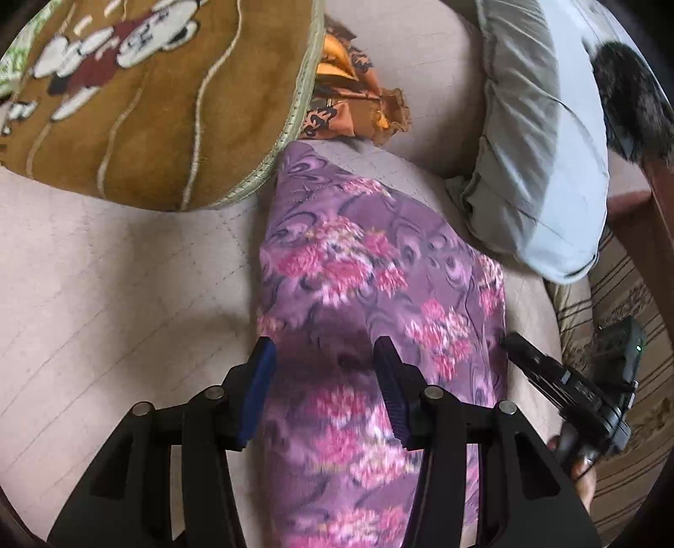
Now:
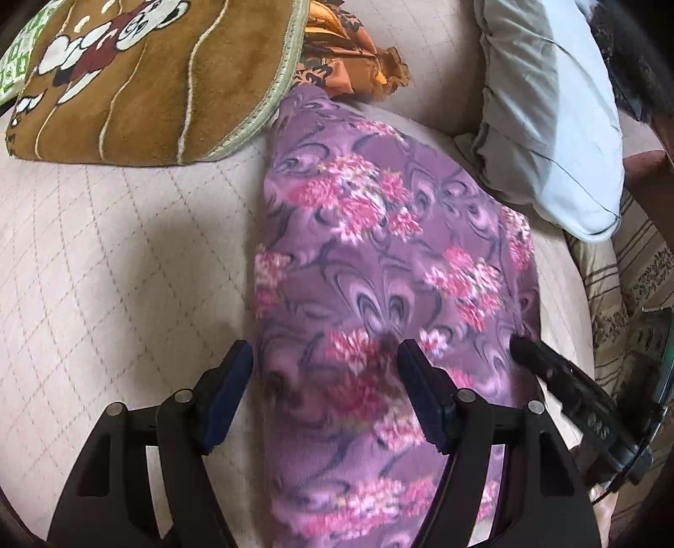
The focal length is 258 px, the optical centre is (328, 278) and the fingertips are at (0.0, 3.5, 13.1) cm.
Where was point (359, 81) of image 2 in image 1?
[361, 125]
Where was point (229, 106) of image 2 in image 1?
[237, 156]
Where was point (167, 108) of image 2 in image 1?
[173, 152]
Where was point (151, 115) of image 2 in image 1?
[155, 156]
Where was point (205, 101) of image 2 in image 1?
[213, 150]
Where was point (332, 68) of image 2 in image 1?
[337, 110]
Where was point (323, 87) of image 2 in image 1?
[323, 132]
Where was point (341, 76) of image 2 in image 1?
[344, 119]
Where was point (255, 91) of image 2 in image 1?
[263, 142]
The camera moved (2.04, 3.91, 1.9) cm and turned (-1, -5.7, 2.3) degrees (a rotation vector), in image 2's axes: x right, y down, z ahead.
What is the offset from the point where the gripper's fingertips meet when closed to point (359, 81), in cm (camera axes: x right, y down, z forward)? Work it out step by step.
In image 1: (361, 125)
Lens distortion: too large to triangulate
Estimated depth: about 21.9 cm
Right of the camera: about 3.3 cm
Down from the camera: about -21.4 cm
Offset = (right, down, depth) - fingertips = (3.3, -21.4, 21.9) - (0.0, 3.5, 13.1) = (3.3, -24.9, 8.8) cm
Between the fingers? no
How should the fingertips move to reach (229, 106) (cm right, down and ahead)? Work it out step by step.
In image 1: (237, 156)
Lens distortion: too large to triangulate
Estimated depth: about 15.1 cm
Right of the camera: about -7.4 cm
Down from the camera: about -12.9 cm
Offset = (right, down, depth) - fingertips = (-7.4, -12.9, 15.1) - (0.0, 3.5, 13.1) = (-7.4, -16.4, 2.0) cm
Between the fingers? no
